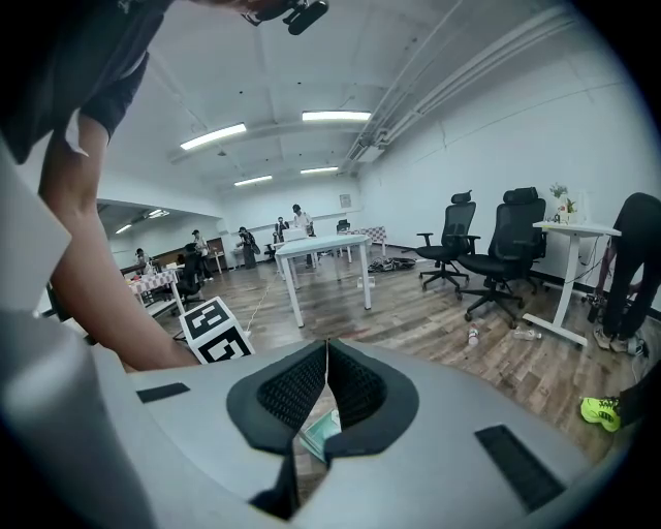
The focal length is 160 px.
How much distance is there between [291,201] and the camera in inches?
214.82

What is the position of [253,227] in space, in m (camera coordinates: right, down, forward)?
(-2.771, -1.275, 5.391)

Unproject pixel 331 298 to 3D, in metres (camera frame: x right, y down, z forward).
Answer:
(0.033, 0.465, 1.991)

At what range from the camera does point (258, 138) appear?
111.42 inches

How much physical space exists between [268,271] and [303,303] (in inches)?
101.22

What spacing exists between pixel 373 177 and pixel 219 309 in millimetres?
5587

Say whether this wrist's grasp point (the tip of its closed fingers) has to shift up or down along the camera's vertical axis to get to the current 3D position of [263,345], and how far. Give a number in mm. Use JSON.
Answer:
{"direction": "down", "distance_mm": 675}

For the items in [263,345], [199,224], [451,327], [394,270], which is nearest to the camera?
[451,327]

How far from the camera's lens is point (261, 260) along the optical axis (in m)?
5.695

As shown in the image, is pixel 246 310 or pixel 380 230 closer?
pixel 246 310

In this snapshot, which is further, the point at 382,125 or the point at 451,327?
the point at 382,125

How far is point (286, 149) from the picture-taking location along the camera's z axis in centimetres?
381.6

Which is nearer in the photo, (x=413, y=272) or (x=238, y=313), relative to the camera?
(x=238, y=313)

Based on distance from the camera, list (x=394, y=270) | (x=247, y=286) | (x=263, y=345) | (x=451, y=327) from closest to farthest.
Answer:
(x=451, y=327) → (x=263, y=345) → (x=394, y=270) → (x=247, y=286)

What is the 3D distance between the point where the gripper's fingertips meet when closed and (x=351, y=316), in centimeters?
146.9

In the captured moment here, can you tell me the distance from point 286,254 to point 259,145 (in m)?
3.917

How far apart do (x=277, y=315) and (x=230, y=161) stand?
462.6cm

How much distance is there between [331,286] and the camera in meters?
2.375

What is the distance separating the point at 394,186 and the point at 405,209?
30.17 inches

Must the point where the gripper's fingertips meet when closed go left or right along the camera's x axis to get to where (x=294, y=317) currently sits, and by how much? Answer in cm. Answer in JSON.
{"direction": "left", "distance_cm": 35.9}

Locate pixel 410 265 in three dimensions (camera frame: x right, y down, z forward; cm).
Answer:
(142.6, 4.9, 253.0)

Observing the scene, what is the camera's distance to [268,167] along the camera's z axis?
459.5cm

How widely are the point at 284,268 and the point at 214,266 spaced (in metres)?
5.600

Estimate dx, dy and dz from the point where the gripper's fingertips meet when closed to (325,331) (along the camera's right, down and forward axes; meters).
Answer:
(-0.016, 0.559, 1.212)

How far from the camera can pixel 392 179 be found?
383.5 centimetres

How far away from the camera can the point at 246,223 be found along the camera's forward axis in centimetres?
532.8

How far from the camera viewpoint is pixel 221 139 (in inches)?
101.98
